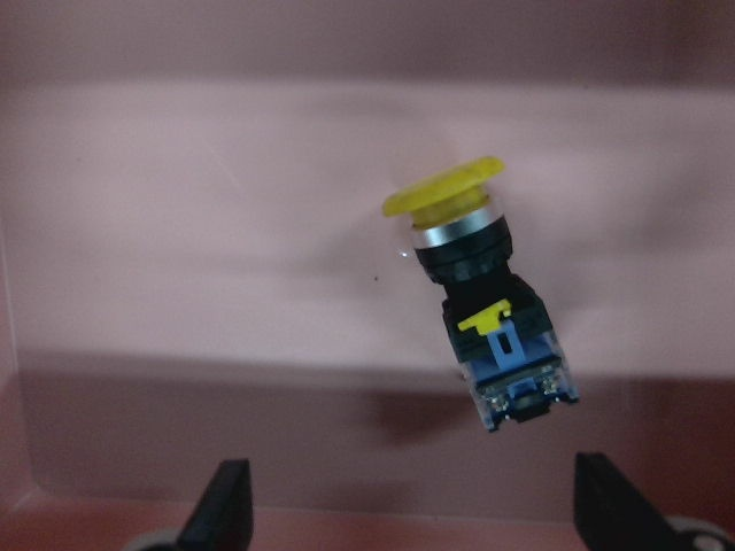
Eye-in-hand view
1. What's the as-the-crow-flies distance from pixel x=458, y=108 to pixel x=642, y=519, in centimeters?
12.9
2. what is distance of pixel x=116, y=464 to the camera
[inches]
8.3
